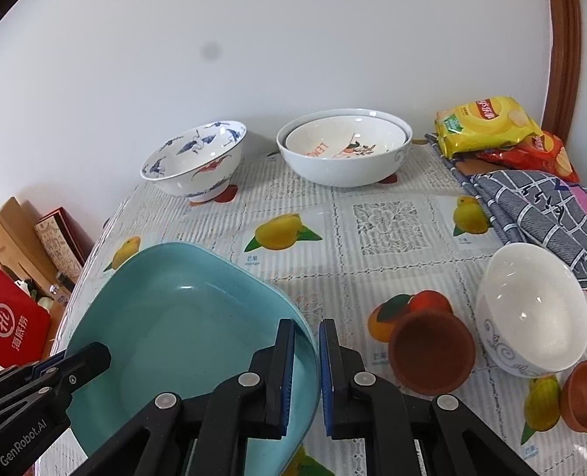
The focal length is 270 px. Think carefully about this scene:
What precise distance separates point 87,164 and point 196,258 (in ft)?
1.936

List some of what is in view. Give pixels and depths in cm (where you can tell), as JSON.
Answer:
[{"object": "white bowl", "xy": [532, 306], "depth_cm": 18.3}, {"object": "checked cloth", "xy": [550, 215]}]

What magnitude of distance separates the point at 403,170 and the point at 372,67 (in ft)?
0.648

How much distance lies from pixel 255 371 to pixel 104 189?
66.4cm

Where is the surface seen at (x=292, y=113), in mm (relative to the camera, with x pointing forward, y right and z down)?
(452, -3, -226)

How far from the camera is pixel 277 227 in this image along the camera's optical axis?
31.9cm

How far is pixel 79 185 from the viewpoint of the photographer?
52.1 cm

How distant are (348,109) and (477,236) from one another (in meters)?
0.297

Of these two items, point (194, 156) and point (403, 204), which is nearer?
point (403, 204)

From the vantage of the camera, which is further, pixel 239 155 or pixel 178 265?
pixel 239 155

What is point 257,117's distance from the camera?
455 millimetres

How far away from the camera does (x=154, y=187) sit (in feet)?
1.594

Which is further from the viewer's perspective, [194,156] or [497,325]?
[194,156]

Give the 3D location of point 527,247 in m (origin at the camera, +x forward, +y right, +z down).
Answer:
(0.177, 0.212, 0.004)

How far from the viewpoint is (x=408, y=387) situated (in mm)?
155

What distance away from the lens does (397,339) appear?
0.182m

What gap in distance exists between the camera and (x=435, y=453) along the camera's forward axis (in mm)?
45

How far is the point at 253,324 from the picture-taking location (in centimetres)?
13.6
